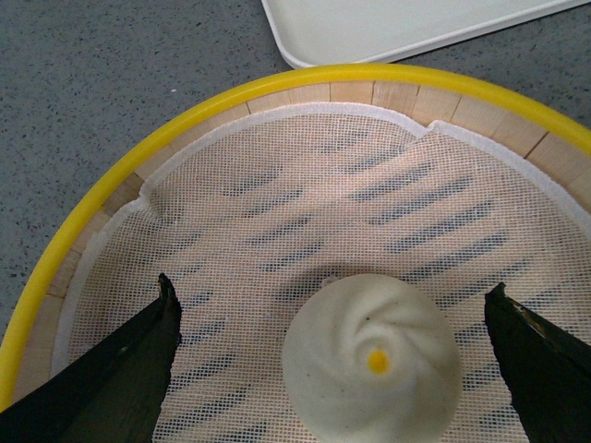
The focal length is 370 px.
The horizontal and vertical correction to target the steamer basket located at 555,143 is 3.3 inches to the right and 1.2 inches up.
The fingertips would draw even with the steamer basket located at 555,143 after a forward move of 1.9 inches.
